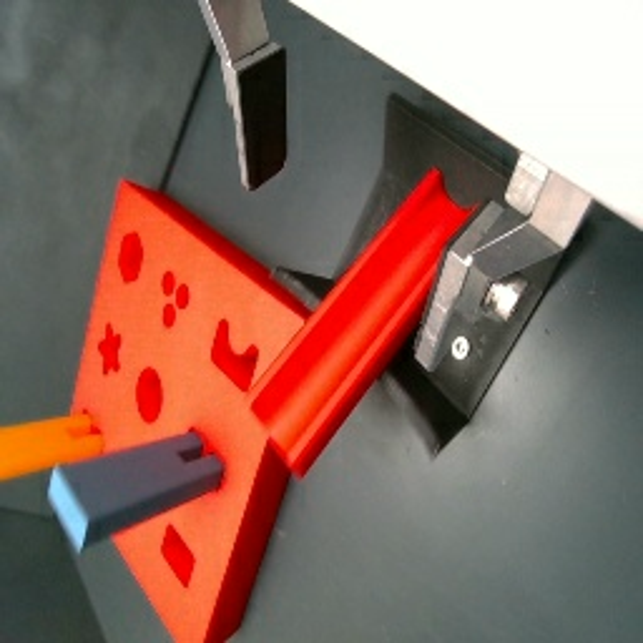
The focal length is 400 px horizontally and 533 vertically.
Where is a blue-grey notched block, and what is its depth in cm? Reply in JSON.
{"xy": [94, 498], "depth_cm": 21.7}
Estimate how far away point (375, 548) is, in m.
0.278
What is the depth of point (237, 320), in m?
0.284
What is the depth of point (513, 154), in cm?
23.5
